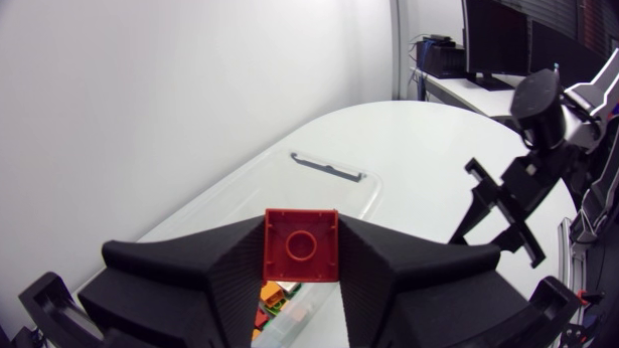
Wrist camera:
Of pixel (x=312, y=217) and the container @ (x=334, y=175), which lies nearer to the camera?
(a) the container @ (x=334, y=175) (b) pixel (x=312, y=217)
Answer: b
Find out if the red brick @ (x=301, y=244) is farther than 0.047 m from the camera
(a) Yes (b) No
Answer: a
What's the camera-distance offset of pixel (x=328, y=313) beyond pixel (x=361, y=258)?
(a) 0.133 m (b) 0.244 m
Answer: b
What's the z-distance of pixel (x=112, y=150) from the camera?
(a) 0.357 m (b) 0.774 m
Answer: a
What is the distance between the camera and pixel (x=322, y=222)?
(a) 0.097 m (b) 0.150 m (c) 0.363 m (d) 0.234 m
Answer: a
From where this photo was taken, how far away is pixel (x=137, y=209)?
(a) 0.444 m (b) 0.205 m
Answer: a
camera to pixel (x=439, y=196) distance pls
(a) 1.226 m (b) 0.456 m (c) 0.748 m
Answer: b
